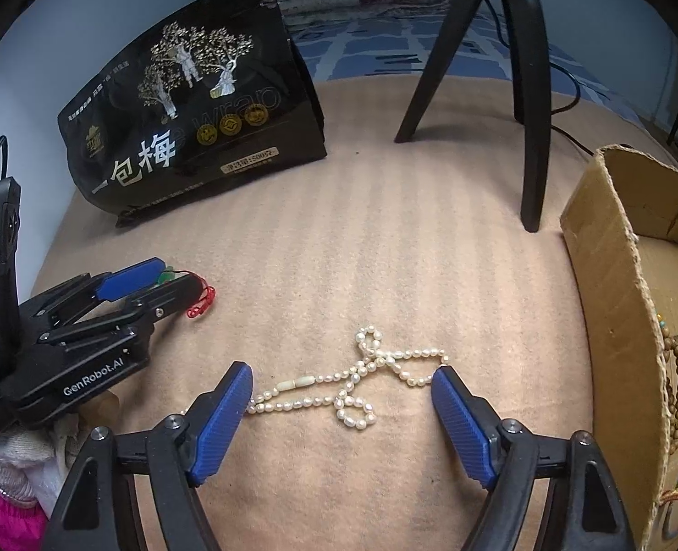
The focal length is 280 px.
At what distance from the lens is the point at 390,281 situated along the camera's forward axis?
0.467ft

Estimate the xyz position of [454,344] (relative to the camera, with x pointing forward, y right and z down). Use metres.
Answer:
(0.119, 0.053, 0.031)

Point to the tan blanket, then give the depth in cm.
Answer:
[382, 255], 15.0 cm

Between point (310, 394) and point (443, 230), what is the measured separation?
0.368 feet

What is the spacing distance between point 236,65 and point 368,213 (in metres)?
0.137

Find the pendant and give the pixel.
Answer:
[167,275]

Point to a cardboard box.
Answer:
[611,319]

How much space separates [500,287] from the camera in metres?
0.128

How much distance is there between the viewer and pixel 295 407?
118 mm

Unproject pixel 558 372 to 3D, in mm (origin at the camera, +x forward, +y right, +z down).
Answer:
(98, 105, 45)

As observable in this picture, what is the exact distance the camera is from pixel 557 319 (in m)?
0.111

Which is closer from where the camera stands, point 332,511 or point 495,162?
point 332,511

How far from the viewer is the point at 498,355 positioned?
11.1 centimetres

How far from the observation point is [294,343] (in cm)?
13.6

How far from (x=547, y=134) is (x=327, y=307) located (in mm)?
157

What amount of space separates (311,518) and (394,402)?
0.223ft

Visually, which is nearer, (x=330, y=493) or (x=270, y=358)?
(x=330, y=493)

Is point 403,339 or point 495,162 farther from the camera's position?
point 495,162

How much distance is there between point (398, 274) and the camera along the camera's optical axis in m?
0.143

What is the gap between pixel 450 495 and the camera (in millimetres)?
85

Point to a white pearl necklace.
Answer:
(350, 385)
